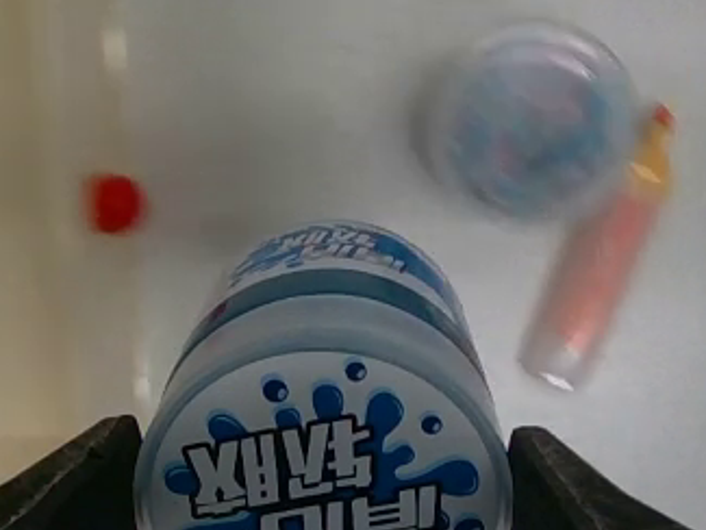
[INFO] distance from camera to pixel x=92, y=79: 29.8 cm.
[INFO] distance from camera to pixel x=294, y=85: 30.0 cm.
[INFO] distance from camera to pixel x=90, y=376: 31.6 cm.
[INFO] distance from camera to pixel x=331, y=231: 17.4 cm.
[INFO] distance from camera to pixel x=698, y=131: 30.3 cm.
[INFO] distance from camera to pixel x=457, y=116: 25.5 cm.
